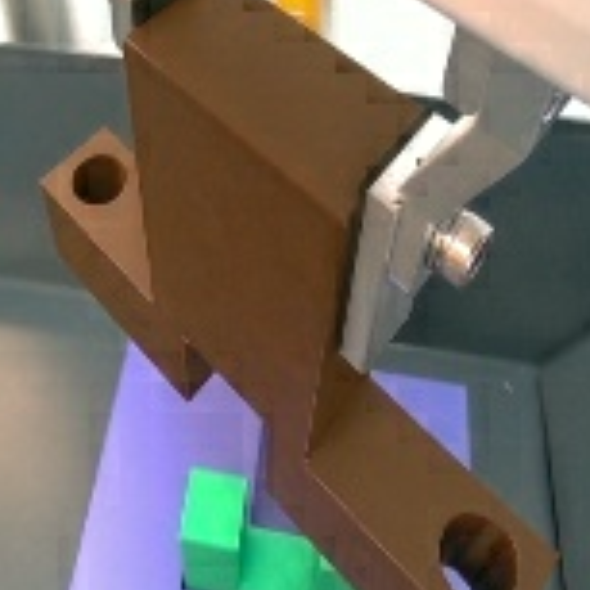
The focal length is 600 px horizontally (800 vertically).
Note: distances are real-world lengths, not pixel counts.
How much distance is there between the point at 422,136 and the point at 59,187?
5.39 inches

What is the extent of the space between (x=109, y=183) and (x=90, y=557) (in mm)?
193

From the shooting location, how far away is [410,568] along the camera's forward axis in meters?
0.153

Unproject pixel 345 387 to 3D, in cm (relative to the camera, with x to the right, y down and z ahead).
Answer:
(1.3, 1.9, 16.2)

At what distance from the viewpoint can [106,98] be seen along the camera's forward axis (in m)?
0.413

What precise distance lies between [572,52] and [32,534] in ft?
1.343

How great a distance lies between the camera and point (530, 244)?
1.448ft

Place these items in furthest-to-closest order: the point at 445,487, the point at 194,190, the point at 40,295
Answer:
1. the point at 40,295
2. the point at 445,487
3. the point at 194,190

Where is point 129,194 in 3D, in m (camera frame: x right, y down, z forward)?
(-0.058, -0.026, 0.207)

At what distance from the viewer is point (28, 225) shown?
46.7 centimetres

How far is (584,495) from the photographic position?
416 millimetres

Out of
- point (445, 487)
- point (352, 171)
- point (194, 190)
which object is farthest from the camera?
point (445, 487)

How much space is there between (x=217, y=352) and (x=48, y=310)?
1.196ft

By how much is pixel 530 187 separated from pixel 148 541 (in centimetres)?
30.1

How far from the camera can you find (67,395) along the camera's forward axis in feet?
1.462

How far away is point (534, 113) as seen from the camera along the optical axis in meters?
0.092

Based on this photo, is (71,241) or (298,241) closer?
(298,241)

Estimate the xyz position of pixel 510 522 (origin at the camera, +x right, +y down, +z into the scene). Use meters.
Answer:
(0.056, 0.045, 0.161)

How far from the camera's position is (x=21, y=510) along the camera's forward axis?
0.398 metres

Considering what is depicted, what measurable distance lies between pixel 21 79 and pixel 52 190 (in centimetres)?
24.2

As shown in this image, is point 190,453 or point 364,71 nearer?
point 364,71

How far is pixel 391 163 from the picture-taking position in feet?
0.373

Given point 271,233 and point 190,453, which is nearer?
point 271,233
